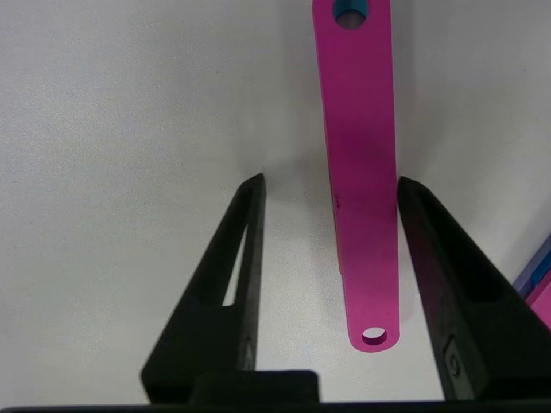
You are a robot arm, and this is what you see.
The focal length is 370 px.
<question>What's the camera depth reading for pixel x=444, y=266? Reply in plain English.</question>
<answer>The image puts pixel x=444, y=266 at a depth of 8.1 cm.</answer>
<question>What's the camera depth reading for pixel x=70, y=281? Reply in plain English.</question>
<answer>The image puts pixel x=70, y=281 at a depth of 14.7 cm.</answer>
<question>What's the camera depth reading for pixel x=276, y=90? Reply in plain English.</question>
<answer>The image puts pixel x=276, y=90 at a depth of 11.1 cm.</answer>
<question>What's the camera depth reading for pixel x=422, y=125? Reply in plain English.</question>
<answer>The image puts pixel x=422, y=125 at a depth of 11.2 cm.</answer>
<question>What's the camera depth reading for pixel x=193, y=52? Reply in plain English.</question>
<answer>The image puts pixel x=193, y=52 at a depth of 10.8 cm.</answer>
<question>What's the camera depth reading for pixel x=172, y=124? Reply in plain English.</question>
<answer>The image puts pixel x=172, y=124 at a depth of 11.8 cm.</answer>
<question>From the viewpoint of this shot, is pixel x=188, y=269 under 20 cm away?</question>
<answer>yep</answer>
